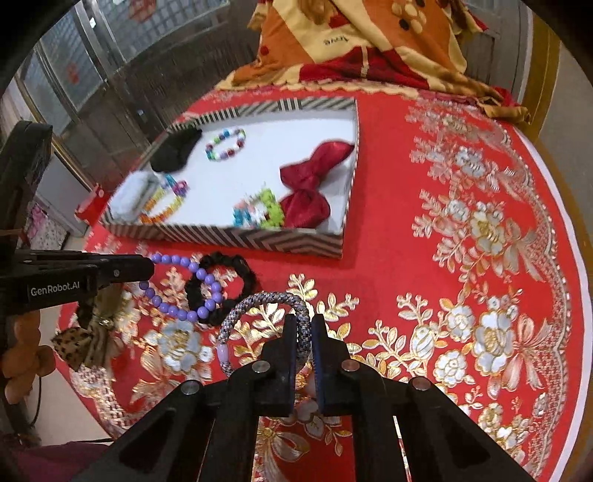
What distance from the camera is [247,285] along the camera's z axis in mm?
181

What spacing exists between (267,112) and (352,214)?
0.221 metres

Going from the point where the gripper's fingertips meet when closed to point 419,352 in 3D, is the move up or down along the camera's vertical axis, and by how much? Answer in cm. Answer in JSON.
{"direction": "down", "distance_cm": 2.8}

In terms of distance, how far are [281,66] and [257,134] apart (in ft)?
0.976

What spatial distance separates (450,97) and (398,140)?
257mm

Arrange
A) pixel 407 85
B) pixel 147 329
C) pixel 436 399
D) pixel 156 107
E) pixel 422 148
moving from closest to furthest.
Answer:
pixel 436 399
pixel 147 329
pixel 422 148
pixel 407 85
pixel 156 107

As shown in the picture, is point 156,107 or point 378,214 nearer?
point 378,214

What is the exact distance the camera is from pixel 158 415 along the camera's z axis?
0.047m

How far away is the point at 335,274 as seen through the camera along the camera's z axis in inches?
7.05

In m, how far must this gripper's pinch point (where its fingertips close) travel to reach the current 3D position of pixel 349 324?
0.047

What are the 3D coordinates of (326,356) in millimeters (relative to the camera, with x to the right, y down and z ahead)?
(11, 36, 82)

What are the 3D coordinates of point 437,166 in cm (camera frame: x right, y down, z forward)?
(16.3, -11.4, 21.6)

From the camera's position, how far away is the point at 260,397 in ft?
0.211

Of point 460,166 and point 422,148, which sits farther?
point 422,148

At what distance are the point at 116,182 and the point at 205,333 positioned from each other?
2.228m

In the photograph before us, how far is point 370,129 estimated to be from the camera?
0.865 ft

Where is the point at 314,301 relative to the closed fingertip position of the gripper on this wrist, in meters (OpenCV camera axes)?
(0.011, -0.007, 0.042)

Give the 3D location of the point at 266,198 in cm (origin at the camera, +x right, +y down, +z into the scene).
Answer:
(-3.1, -6.2, 21.1)

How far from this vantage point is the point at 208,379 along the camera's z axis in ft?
0.511

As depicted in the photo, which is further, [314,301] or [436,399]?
[314,301]

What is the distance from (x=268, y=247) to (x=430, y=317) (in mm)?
141

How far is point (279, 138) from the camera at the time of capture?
27.4 cm

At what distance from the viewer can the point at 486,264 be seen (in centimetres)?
15.5

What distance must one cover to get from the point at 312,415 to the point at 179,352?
0.401 ft

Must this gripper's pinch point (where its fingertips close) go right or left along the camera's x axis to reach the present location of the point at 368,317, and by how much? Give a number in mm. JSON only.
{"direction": "right", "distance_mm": 50}

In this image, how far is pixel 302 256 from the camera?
0.191m

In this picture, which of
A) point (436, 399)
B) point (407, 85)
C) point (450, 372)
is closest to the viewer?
point (436, 399)
